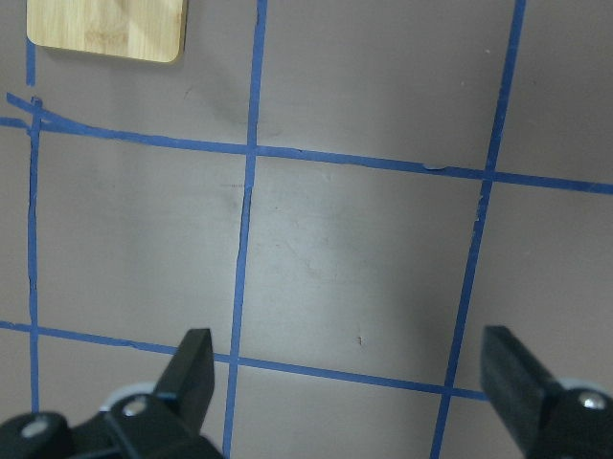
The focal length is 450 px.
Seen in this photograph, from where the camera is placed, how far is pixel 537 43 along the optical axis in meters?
0.417

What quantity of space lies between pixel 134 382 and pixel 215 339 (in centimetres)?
11.4

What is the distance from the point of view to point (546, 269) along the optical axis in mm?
456

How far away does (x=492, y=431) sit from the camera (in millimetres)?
496

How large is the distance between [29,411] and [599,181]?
68.9 centimetres

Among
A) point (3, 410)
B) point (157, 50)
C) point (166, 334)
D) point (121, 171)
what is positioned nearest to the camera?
point (157, 50)

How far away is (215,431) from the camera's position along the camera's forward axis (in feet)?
1.722

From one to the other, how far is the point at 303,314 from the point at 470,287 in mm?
179

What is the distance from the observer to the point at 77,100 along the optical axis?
46.3 centimetres

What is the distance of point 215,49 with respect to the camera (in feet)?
1.451

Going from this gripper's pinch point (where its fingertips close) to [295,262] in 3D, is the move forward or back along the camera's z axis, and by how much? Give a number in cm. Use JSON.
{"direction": "forward", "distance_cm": 31.8}

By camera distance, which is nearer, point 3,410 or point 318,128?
point 318,128

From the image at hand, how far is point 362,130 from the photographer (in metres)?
0.445

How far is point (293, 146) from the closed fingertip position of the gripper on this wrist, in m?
0.320

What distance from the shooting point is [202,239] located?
0.481 metres

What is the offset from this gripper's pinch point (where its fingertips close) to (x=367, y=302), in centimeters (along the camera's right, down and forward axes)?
(4.5, 4.1, 32.0)

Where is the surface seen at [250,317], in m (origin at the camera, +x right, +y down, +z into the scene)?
(-0.070, 0.099, 0.494)

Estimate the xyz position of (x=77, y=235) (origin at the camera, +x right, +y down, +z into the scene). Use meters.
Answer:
(-0.261, 0.009, 0.492)

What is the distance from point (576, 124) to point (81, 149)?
0.498 metres

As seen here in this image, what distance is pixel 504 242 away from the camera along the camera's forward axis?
455 millimetres

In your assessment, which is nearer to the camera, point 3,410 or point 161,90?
point 161,90

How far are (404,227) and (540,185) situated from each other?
0.138 m

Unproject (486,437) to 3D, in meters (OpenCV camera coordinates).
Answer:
(0.191, 0.234, 0.498)

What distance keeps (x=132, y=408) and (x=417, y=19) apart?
1.391ft

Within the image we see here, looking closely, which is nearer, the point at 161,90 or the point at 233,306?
the point at 161,90

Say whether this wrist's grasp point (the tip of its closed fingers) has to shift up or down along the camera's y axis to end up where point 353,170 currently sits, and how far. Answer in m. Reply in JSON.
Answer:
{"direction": "up", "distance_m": 0.097}

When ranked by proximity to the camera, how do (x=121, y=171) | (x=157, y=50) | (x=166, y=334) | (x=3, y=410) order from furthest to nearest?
(x=3, y=410) > (x=166, y=334) > (x=121, y=171) > (x=157, y=50)
